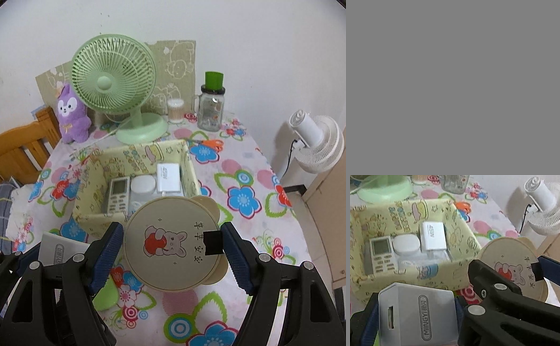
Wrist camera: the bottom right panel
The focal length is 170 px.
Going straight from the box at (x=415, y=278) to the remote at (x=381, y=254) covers 4.7 inches.
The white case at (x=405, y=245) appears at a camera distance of 12.9 inches.
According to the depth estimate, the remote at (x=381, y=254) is 11.6 inches from the camera.
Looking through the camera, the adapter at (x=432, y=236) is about 13.1 inches away.
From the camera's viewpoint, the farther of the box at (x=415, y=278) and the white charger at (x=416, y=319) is the box.
